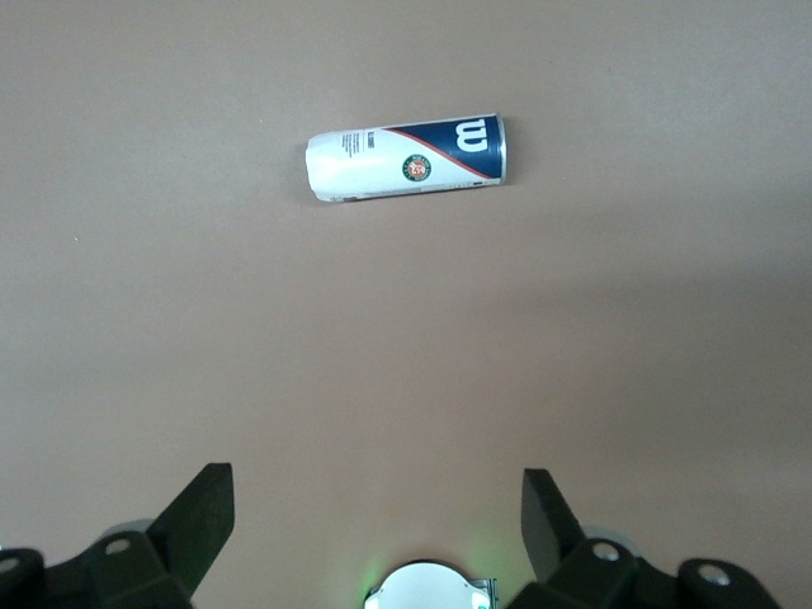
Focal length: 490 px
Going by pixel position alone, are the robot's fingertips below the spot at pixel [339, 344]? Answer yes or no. yes
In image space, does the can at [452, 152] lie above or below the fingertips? above
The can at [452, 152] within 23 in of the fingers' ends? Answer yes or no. yes
